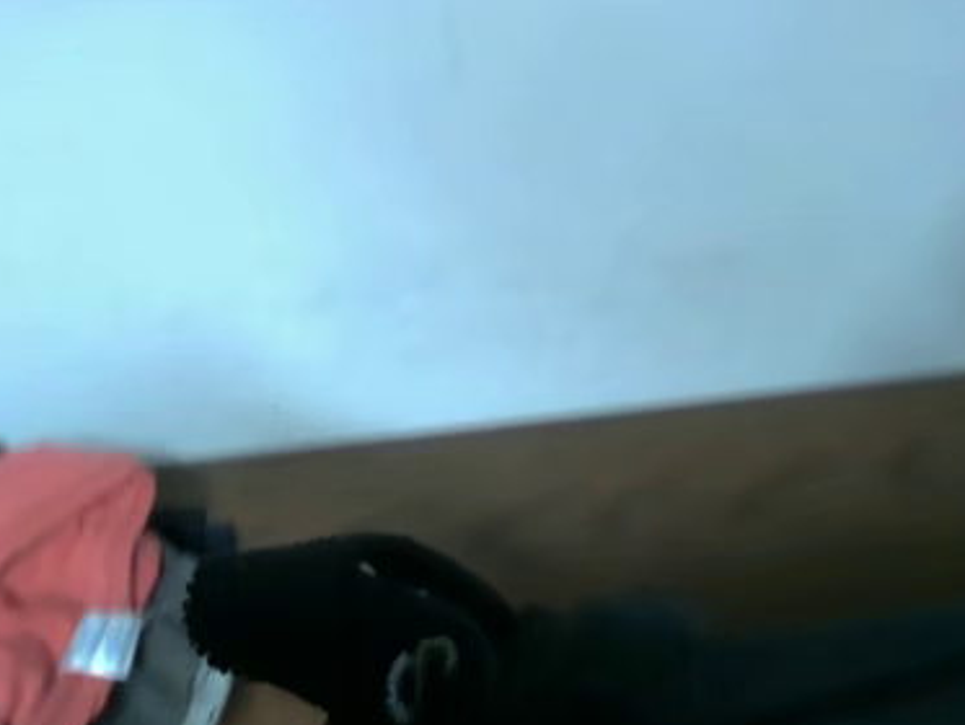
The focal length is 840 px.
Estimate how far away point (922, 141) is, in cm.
53.1
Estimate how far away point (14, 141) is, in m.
0.454
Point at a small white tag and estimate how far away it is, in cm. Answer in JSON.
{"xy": [107, 633], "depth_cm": 43.0}
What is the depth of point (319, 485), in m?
0.636
